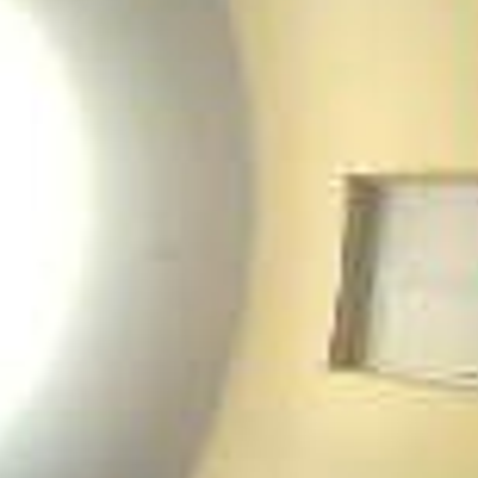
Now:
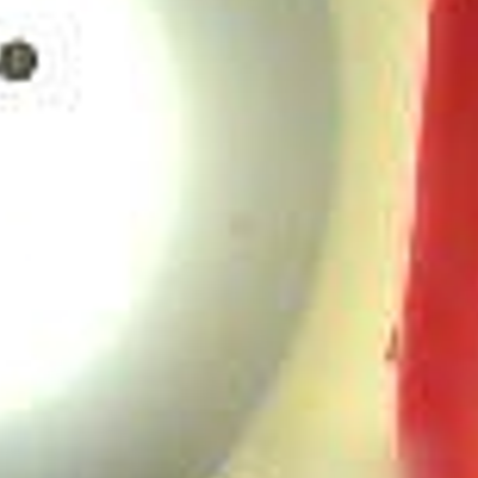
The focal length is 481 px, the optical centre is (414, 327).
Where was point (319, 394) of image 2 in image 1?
[265, 408]
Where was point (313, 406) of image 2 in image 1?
[261, 422]
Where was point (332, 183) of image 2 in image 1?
[250, 197]
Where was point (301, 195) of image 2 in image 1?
[221, 213]
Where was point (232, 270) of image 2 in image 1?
[162, 296]
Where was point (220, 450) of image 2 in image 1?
out of view
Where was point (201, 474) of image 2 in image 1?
out of view
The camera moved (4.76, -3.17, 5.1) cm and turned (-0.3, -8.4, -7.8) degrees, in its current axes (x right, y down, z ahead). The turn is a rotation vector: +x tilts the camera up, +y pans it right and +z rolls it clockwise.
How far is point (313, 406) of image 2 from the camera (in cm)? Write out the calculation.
Same point in image 1: (261, 422)
Lens distortion: too large to triangulate
Depth by eye ~ 348.5 cm
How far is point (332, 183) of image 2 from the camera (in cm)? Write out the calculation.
Same point in image 1: (250, 197)
Lens distortion: too large to triangulate
Depth by eye ~ 371.9 cm
